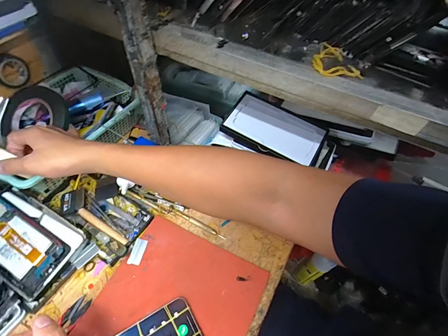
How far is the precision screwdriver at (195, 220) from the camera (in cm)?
43.5
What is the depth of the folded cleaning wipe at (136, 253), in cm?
40.8
